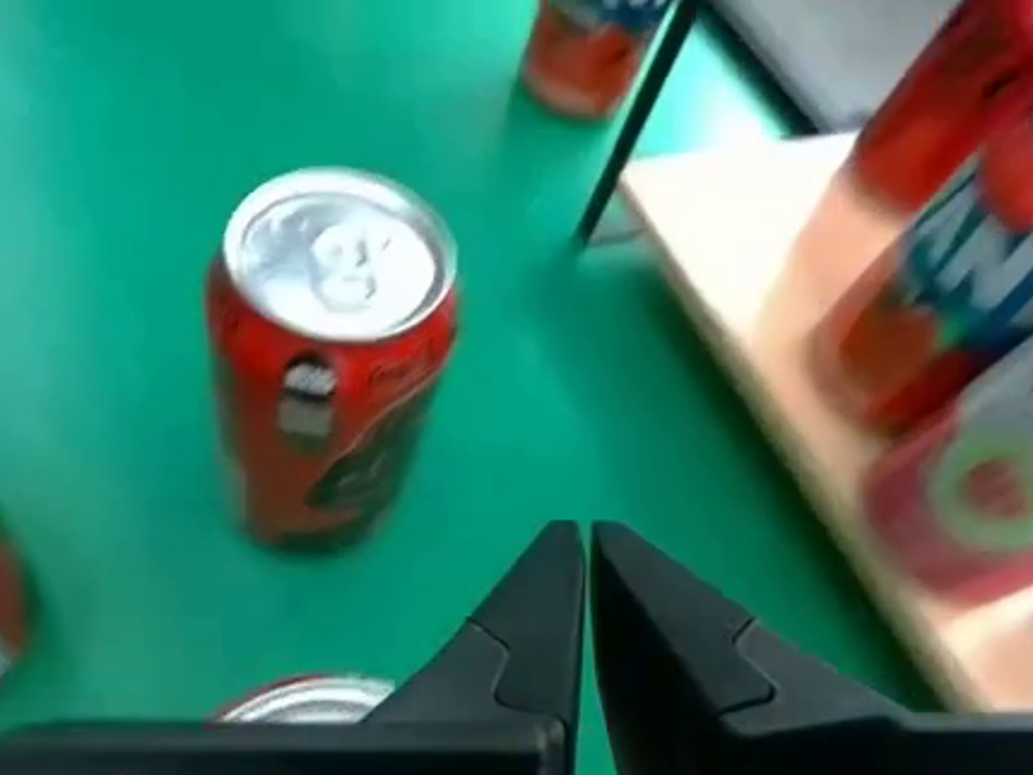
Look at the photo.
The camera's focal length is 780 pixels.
Is the red Coca-Cola can near (x=333, y=263)'s width under 3.5 cm? Answer yes or no.
No
So how far away from us is the red Coca-Cola can near (x=333, y=263) in this picture in centimetres? Digits only.
18.7
